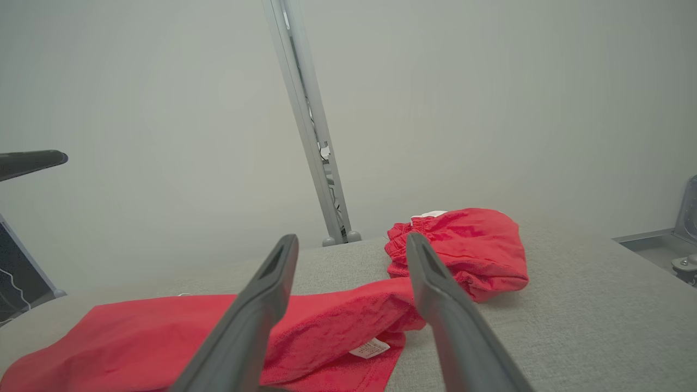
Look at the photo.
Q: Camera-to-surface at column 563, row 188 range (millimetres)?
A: Around 701 millimeters
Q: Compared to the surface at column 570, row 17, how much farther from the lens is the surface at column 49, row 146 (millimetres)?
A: Around 119 millimeters
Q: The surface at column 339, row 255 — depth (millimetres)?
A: Around 429 millimeters
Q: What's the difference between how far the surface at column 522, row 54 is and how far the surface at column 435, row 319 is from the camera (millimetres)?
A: Around 517 millimeters
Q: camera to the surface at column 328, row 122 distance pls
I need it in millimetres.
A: Around 674 millimeters
